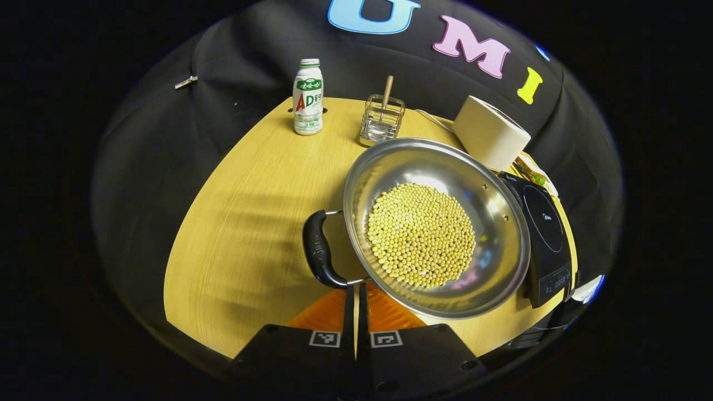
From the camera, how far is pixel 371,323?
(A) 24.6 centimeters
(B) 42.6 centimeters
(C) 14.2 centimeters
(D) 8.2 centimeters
D
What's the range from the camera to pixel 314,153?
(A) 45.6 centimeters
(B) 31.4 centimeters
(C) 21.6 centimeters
B
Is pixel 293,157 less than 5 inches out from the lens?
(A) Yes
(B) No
B
